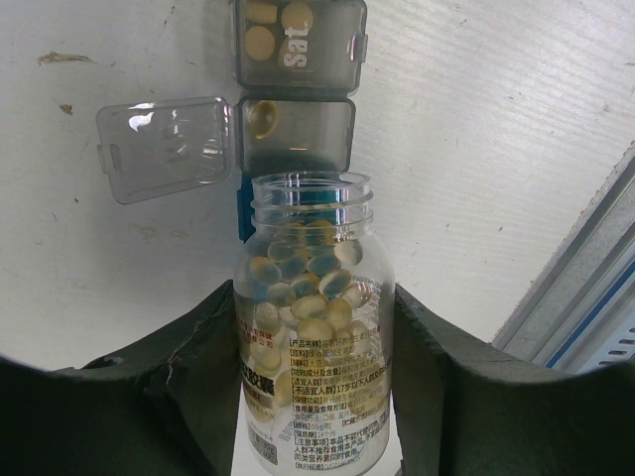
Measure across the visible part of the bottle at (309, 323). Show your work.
True size ≈ 4.5 cm
Edges: (238, 323), (392, 323)
Apparent size = 392 - 238 = 154 px
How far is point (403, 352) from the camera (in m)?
0.109
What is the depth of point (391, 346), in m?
0.119
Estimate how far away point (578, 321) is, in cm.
24.7
